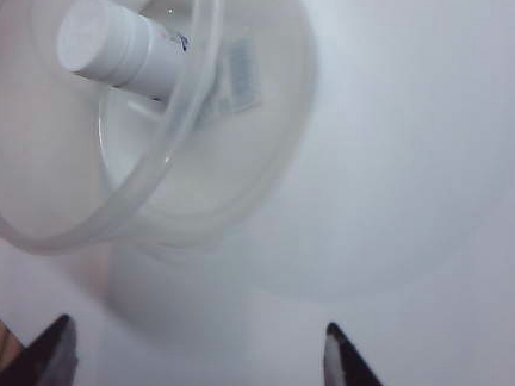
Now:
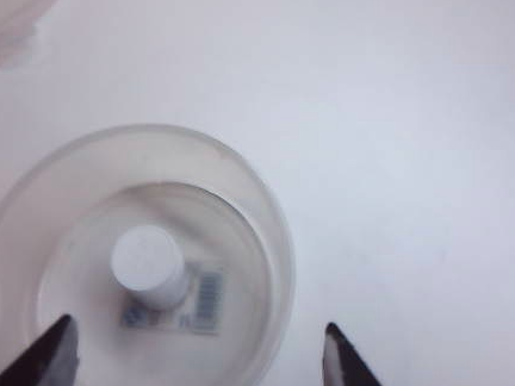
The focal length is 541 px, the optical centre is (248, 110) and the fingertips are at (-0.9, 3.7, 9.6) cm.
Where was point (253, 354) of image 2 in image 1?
[303, 107]
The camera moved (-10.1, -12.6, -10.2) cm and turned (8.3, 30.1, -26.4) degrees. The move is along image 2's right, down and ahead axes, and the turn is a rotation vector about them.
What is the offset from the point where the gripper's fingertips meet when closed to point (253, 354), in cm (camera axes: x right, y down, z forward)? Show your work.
In image 1: (303, 107)
Lens distortion: small
Without the rotation = (303, 107) rotated by (-8.3, -30.1, 26.4) degrees = (-11, 145)
Parallax in x = -11 - 253 = -264 px
Pixels from centre = -11 - 248 = -259 px
Depth = (focal length * move right - pixels from centre * move ahead) / parallax = (541 * (-10.1) - (-259) * (-10.2)) / (-264) = (-5464.1 - 2641.8) / (-264) = -8105.9 / (-264) = 30.7 cm
Right of the camera = (x - centre x) * depth / focal length = (253 - 248) * 30.7 / 541 = 0.3 cm
Down from the camera = (y - centre y) * depth / focal length = (354 - 110) * 30.7 / 541 = 13.8 cm
Offset = (right, down, depth) - fingertips = (0.3, 13.8, 30.7) - (-0.9, 3.7, 9.6) = (1.2, 10.1, 21.1) cm
Between the fingers? no
